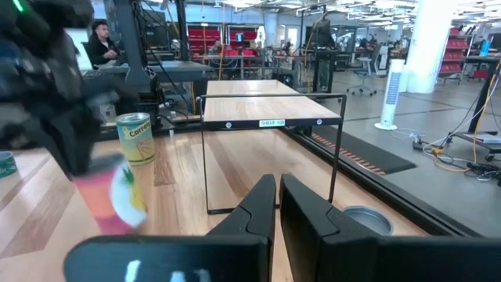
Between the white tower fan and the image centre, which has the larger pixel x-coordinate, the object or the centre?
The object
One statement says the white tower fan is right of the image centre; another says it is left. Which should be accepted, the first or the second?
The first
